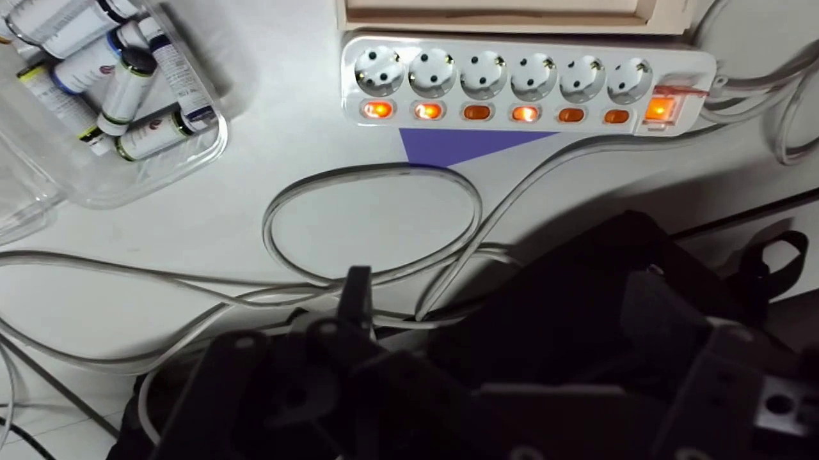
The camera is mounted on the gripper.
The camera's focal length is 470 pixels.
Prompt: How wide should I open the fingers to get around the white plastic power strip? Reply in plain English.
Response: 7.4 centimetres, roughly.

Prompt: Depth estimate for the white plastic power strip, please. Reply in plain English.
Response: Close to 39.8 centimetres.

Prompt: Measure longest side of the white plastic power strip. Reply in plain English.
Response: It measures roughly 30.7 centimetres.

